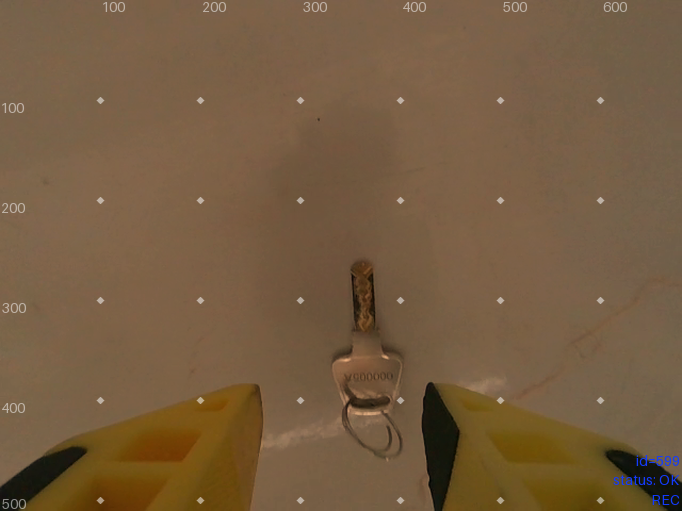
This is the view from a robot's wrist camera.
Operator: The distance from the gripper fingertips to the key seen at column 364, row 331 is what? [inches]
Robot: 1.8 inches.
